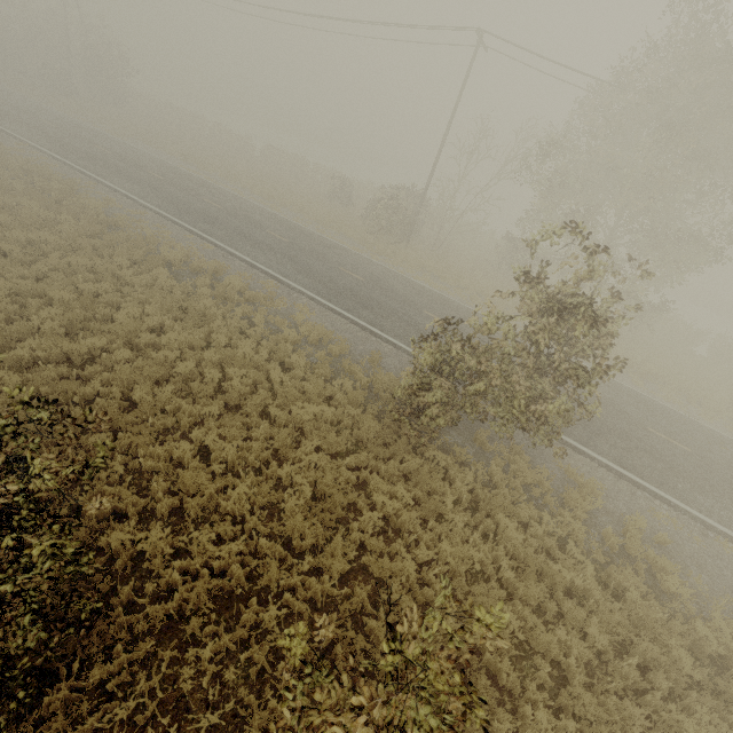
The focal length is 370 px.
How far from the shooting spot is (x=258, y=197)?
26.3 m

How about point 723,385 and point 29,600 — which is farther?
point 723,385

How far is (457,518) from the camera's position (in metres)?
8.30

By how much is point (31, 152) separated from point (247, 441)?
24148 mm

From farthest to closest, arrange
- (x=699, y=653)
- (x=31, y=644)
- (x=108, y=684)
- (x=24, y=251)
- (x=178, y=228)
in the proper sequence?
(x=178, y=228)
(x=24, y=251)
(x=699, y=653)
(x=108, y=684)
(x=31, y=644)

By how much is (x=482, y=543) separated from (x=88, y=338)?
10.7 meters

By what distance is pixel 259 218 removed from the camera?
21609 mm

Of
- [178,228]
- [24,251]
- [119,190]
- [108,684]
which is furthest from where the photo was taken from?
[119,190]

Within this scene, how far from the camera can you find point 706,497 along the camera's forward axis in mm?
11547

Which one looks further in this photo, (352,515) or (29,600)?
(352,515)

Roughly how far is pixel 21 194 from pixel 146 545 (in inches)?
709

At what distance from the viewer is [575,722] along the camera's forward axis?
5742 mm

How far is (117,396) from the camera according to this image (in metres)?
8.55

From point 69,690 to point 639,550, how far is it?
37.5ft

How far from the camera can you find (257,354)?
11.1m

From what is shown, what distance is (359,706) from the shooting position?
204cm

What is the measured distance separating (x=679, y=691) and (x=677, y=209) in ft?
70.4

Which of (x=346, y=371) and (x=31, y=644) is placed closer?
(x=31, y=644)

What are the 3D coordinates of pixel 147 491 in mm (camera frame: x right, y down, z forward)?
(-4329, 2476, 7234)

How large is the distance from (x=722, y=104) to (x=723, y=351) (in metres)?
16.7

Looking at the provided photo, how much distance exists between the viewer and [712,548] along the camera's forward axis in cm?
1012
